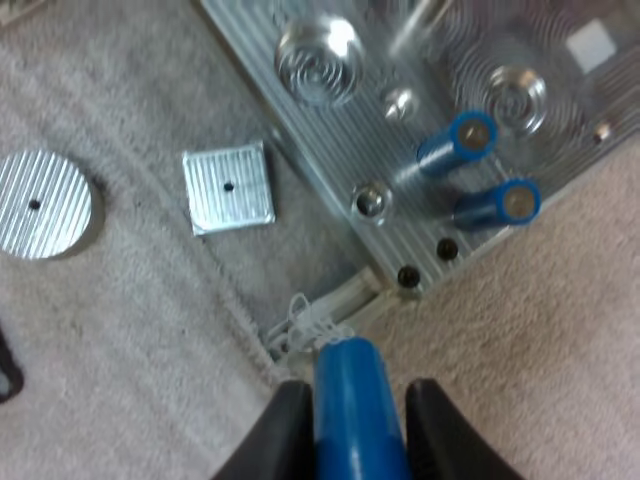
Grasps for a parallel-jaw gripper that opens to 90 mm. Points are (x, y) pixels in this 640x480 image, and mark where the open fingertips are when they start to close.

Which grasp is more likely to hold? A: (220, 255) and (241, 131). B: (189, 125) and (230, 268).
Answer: B

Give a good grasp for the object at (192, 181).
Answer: [[192, 128], [275, 249]]

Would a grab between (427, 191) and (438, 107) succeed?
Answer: Yes

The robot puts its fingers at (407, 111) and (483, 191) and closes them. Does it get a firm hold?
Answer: No

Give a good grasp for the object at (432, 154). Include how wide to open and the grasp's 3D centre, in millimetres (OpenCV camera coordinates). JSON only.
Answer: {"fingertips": [[429, 183], [452, 114]], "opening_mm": 32, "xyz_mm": [49, -43, 262]}

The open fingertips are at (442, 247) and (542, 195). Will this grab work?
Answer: Yes

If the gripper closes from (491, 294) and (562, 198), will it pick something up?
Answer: No

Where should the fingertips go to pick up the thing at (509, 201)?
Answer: [[446, 254], [523, 163]]

